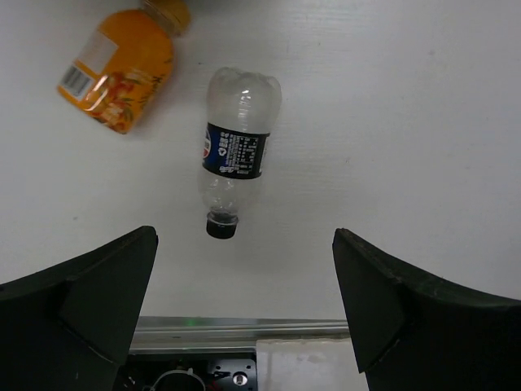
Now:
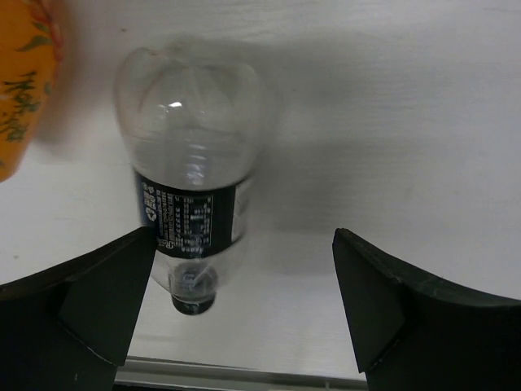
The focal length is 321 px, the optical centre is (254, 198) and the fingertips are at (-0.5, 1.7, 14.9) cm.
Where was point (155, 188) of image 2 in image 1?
[230, 133]
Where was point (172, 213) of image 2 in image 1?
[237, 148]
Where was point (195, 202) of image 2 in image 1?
[250, 140]
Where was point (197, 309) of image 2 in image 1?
[224, 232]
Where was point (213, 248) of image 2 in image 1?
[252, 174]
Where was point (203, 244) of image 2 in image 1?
[248, 169]
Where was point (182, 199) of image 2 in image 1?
[244, 138]
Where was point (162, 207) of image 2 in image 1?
[231, 145]
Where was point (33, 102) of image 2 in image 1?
[157, 90]
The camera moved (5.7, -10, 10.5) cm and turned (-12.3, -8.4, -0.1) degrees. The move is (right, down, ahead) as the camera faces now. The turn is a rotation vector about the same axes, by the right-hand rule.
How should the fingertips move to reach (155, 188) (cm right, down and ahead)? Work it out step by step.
Same point in image 1: (230, 133)
Lens distortion: small
With the camera's turn undone = (230, 133) rotated by (12.3, 8.4, 0.1) degrees = (277, 57)
Shift in y = 57 - 188 = -131 px
Pixels from centre = 57 - 198 = -141 px
Depth = (focal length · move down - pixels from centre · move ahead) / shift = (321 · (-10) - (-141) · 10.5) / (-131) = (-3210 - (-1480.5)) / (-131) = -1729.5 / (-131) = 13.2 cm
Right of the camera = (x - centre x) · depth / focal length = (155 - 254) · 13.2 / 321 = -4.1 cm
Down from the camera = (y - centre y) · depth / focal length = (188 - 198) · 13.2 / 321 = -0.4 cm
Offset = (right, down, depth) - fingertips = (-4.1, -0.4, 13.2) - (-0.5, 1.7, 14.9) = (-3.6, -2.1, -1.7) cm
Between the fingers? no
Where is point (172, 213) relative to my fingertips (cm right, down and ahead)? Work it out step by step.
Same point in image 1: (237, 148)
Lens distortion: small
With the camera's turn undone = (237, 148) rotated by (12.3, 8.4, 0.1) degrees = (285, 73)
Shift in y = 73 - 213 = -140 px
Pixels from centre = 73 - 198 = -125 px
Depth = (focal length · move down - pixels from centre · move ahead) / shift = (321 · (-10) - (-125) · 10.5) / (-140) = (-3210 - (-1312.5)) / (-140) = -1897.5 / (-140) = 13.6 cm
Right of the camera = (x - centre x) · depth / focal length = (172 - 254) · 13.6 / 321 = -3.5 cm
Down from the camera = (y - centre y) · depth / focal length = (213 - 198) · 13.6 / 321 = 0.6 cm
Offset = (right, down, depth) - fingertips = (-3.5, 0.6, 13.6) - (-0.5, 1.7, 14.9) = (-3.0, -1.1, -1.3) cm
Between the fingers? maybe
